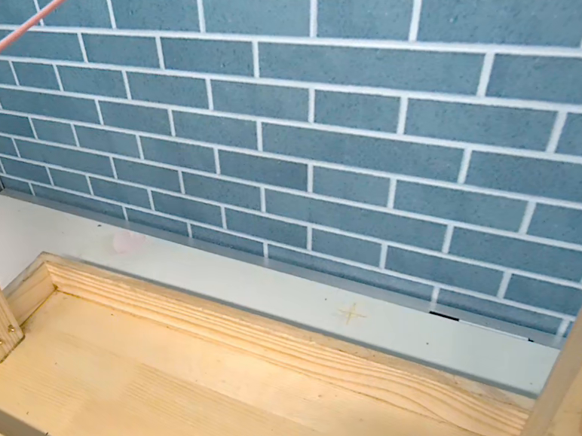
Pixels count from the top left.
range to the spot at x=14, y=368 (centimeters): 52.6
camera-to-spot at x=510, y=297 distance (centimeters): 60.2
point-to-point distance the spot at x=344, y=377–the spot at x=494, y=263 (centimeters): 19.7
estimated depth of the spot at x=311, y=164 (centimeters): 62.5
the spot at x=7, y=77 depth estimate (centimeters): 75.2
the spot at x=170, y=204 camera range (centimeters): 75.8
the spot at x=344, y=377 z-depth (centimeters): 51.6
